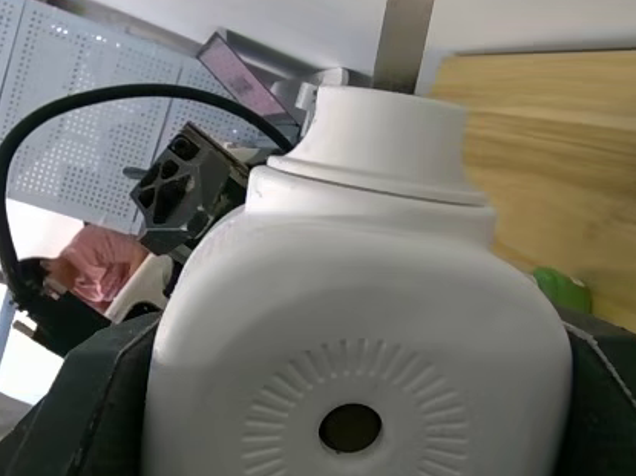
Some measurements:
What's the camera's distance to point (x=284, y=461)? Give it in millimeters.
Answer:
Depth: 77 mm.
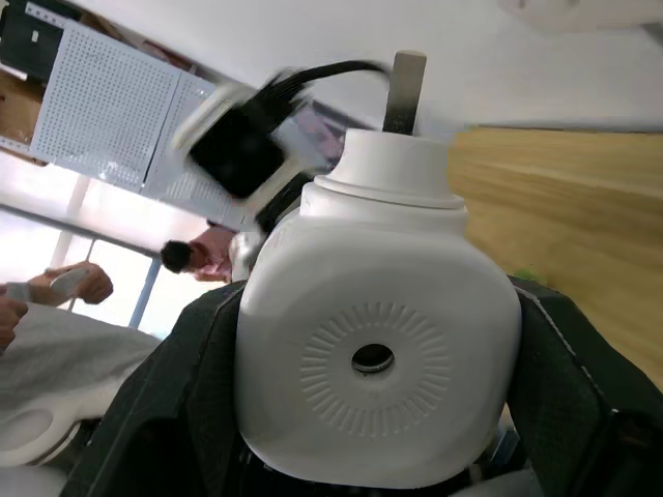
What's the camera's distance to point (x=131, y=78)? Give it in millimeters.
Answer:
Depth: 1155 mm.
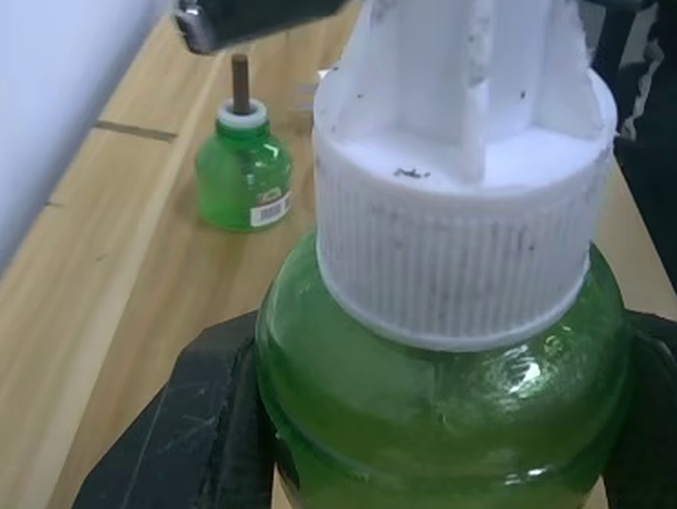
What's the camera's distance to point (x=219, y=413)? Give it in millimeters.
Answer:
Depth: 68 mm.
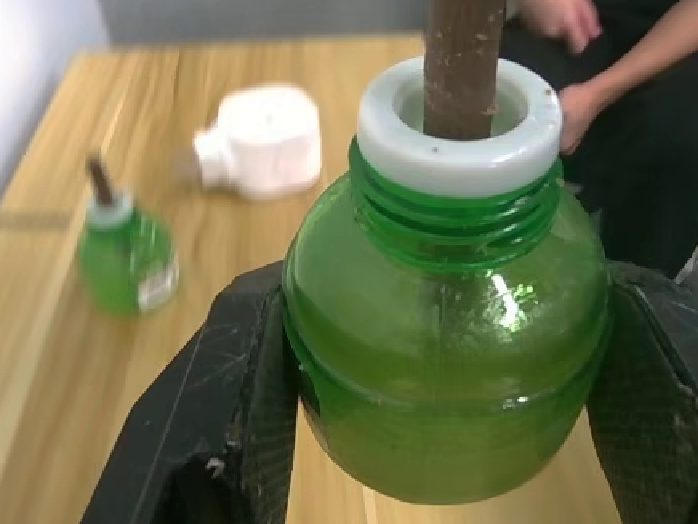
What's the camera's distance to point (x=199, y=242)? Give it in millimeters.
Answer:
Depth: 361 mm.
